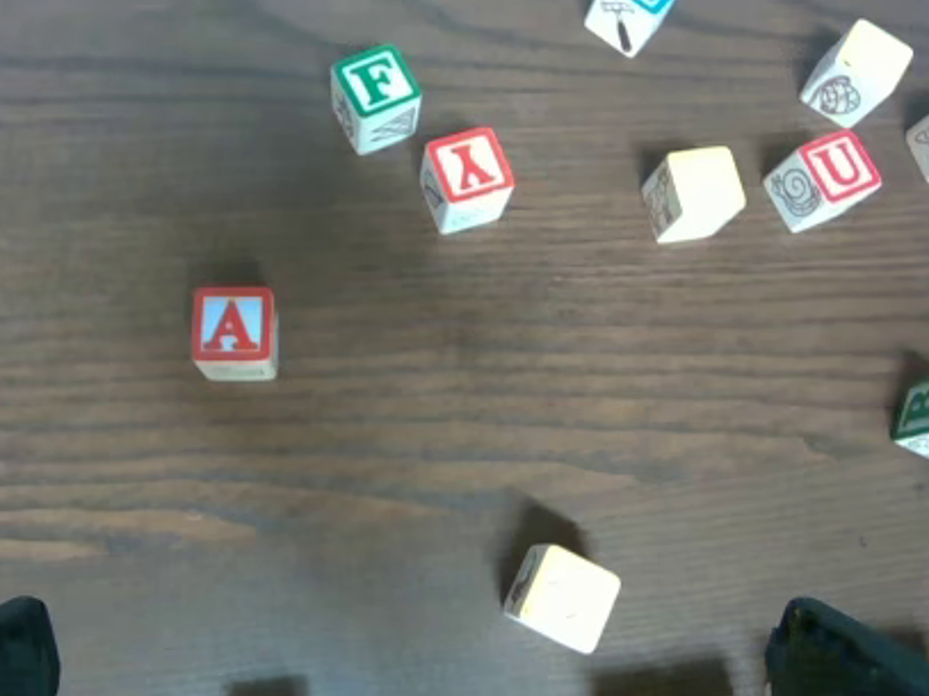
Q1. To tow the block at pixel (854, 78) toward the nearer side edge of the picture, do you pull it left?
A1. no

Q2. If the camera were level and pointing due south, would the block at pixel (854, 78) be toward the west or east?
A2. west

